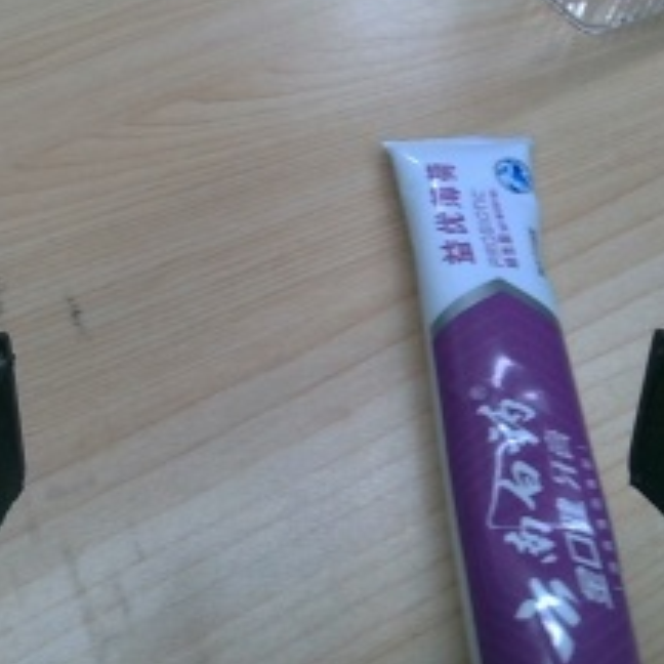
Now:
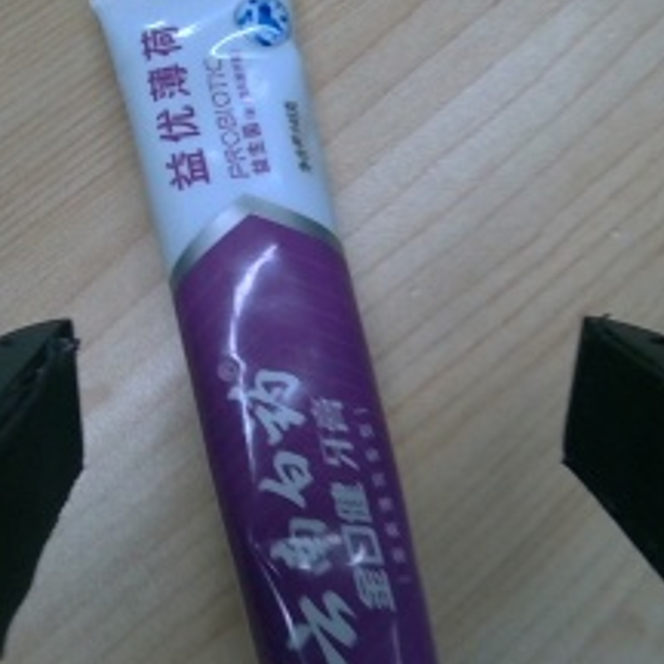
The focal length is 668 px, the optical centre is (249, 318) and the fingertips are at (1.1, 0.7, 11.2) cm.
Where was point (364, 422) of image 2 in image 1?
[584, 456]
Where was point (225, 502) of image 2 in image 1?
[460, 499]
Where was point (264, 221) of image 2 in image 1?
[512, 298]
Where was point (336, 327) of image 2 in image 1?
[562, 382]
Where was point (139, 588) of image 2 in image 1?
[348, 581]
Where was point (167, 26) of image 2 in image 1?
[446, 163]
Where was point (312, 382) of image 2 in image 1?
[544, 416]
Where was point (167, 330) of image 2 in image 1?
[404, 375]
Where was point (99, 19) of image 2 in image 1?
[389, 155]
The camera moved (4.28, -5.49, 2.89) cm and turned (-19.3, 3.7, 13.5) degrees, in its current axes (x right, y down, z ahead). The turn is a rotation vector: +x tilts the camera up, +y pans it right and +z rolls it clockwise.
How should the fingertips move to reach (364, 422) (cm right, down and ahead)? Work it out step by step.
In image 1: (584, 456)
Lens distortion: small
With the camera's turn undone = (584, 456) rotated by (19.3, -3.7, -13.5) degrees = (530, 154)
Shift in y = 154 − 422 = -268 px
Pixels from centre = 154 − 318 = -164 px
Depth = (focal length × move down − pixels from centre × move ahead) ÷ shift = (668 × (-5.49) − (-164) × 2.89) ÷ (-268) = (-3667.32 − (-473.96)) ÷ (-268) = -3193.36 ÷ (-268) = 11.9 cm
Right of the camera = (x − centre x) × depth ÷ focal length = (364 − 249) × 11.9 ÷ 668 = 2.0 cm
Down from the camera = (y − centre y) × depth ÷ focal length = (422 − 318) × 11.9 ÷ 668 = 1.9 cm
Offset = (right, down, depth) − fingertips = (2.0, 1.9, 11.9) − (1.1, 0.7, 11.2) = (0.9, 1.2, 0.7) cm
Between the fingers? maybe
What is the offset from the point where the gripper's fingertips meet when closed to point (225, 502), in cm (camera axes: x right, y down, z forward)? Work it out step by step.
In image 1: (460, 499)
Lens distortion: small
With the camera's turn undone = (460, 499) rotated by (19.3, -3.7, -13.5) degrees = (418, 224)
Shift in y = 224 − 502 = -278 px
Pixels from centre = 224 − 318 = -94 px
Depth = (focal length × move down − pixels from centre × move ahead) ÷ shift = (668 × (-5.49) − (-94) × 2.89) ÷ (-278) = (-3667.32 − (-271.66)) ÷ (-278) = -3395.66 ÷ (-278) = 12.2 cm
Right of the camera = (x − centre x) × depth ÷ focal length = (225 − 249) × 12.2 ÷ 668 = -0.4 cm
Down from the camera = (y − centre y) × depth ÷ focal length = (502 − 318) × 12.2 ÷ 668 = 3.4 cm
Offset = (right, down, depth) − fingertips = (-0.4, 3.4, 12.2) − (1.1, 0.7, 11.2) = (-1.5, 2.7, 1.0) cm
Between the fingers? no
